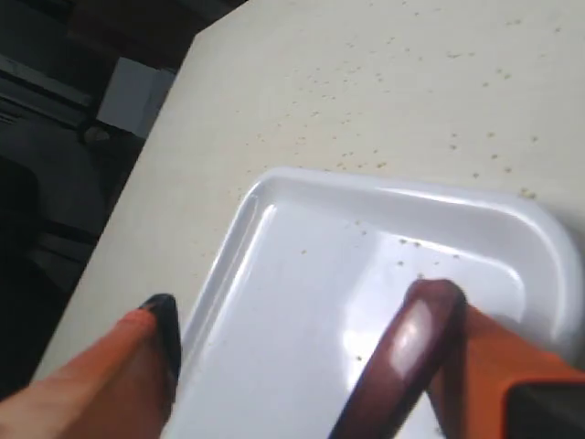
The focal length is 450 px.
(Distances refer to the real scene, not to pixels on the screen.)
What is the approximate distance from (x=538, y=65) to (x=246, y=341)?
0.169 m

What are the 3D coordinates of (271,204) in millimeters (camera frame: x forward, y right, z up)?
(252, -11, -2)

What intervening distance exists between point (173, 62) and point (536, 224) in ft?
4.586

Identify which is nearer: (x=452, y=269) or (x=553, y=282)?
(x=553, y=282)

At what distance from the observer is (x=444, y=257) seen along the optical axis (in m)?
0.146

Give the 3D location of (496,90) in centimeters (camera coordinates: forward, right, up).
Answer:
(16.0, 7.3, 3.9)

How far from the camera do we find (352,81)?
0.796 ft

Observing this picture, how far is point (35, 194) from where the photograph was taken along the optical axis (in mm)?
1320

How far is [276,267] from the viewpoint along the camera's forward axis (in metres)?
0.225

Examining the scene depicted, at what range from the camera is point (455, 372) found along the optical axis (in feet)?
0.313

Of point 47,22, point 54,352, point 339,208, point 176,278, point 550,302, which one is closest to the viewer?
point 550,302

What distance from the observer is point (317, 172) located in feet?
0.707

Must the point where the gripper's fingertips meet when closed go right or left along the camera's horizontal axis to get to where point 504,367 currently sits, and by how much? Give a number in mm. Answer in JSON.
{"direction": "right", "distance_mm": 35}

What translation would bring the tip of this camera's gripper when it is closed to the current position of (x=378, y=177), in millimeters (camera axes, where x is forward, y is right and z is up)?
(58, 33, 43)

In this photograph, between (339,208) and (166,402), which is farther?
(339,208)

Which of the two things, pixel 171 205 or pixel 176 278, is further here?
pixel 171 205

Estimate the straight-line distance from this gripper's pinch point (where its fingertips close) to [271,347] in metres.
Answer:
0.089

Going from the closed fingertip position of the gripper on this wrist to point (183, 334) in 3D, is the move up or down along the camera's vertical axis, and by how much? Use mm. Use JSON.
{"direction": "down", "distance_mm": 42}

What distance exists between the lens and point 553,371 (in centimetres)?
7.6

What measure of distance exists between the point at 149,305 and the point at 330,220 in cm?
11.1

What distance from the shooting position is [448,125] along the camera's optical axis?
0.172 meters

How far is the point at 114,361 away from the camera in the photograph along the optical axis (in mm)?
84

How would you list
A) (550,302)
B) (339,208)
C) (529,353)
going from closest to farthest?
1. (529,353)
2. (550,302)
3. (339,208)

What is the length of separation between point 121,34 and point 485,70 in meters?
1.364

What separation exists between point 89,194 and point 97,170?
79 millimetres

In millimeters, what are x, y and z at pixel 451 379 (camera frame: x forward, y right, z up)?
(98, 35, -39)

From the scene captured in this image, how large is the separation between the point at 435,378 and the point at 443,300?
27 mm
